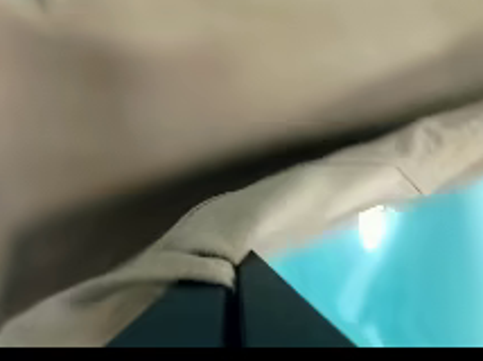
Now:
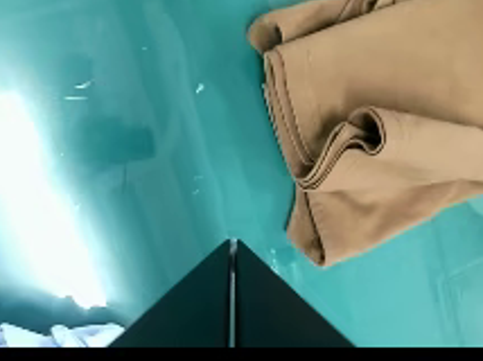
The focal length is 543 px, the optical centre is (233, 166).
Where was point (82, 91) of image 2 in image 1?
out of view
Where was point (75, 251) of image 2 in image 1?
out of view
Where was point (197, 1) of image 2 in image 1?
out of view
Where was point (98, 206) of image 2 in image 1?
out of view
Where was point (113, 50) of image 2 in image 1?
out of view
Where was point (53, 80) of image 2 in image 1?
out of view
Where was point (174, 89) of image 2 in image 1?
out of view
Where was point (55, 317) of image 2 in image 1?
out of view
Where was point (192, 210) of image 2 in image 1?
out of view
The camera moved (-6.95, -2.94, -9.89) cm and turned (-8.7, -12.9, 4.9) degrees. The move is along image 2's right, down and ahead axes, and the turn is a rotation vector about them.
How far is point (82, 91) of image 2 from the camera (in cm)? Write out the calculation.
In image 1: out of view, so can't triangulate
Depth ≈ 35.6 cm
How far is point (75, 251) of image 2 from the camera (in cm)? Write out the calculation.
In image 1: out of view, so can't triangulate
Depth ≈ 37.4 cm
